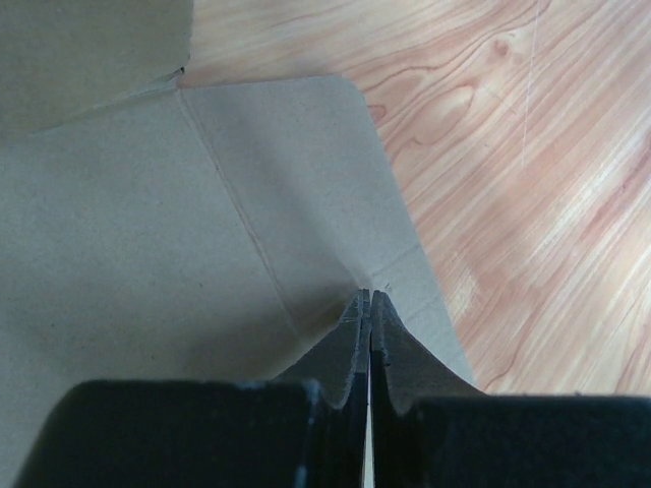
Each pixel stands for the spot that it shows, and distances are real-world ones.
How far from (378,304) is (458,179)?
0.081 metres

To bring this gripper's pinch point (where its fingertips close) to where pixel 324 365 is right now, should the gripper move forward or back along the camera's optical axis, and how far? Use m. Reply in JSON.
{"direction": "back", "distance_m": 0.064}

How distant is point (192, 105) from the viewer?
0.425 feet

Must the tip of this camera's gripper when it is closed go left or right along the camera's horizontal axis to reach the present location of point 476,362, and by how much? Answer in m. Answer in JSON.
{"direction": "right", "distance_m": 0.050}

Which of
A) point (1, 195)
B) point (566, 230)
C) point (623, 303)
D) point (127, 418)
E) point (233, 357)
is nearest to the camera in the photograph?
point (127, 418)

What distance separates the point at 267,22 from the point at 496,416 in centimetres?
14.3

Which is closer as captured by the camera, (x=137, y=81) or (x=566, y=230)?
(x=137, y=81)

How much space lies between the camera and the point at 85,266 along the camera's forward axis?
0.116m

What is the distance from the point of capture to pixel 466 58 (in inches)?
7.35

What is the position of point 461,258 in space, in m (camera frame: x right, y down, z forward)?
(0.058, 0.006, 0.181)

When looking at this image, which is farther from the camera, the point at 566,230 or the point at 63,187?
the point at 566,230

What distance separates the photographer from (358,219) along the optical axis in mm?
155

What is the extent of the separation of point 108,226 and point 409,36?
5.08 inches

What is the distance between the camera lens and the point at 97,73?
119 mm

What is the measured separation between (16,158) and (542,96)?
0.217m

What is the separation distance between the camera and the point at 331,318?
0.487 feet

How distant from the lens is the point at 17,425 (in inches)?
4.30

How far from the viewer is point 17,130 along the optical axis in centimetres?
11.1

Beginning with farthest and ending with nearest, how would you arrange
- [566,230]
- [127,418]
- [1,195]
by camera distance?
[566,230]
[1,195]
[127,418]

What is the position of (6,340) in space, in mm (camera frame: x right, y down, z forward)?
(-73, 22, 109)

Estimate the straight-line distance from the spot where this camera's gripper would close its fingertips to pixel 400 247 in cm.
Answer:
2.7

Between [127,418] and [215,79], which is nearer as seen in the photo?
[127,418]

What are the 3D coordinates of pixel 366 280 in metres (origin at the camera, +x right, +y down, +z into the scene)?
(0.015, 0.013, 0.156)

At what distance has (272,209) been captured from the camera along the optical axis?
14.0cm

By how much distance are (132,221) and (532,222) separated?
0.173m

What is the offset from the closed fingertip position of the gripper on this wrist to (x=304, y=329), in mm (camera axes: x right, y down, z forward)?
(-22, 9, -4)

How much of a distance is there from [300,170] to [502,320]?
0.117 m
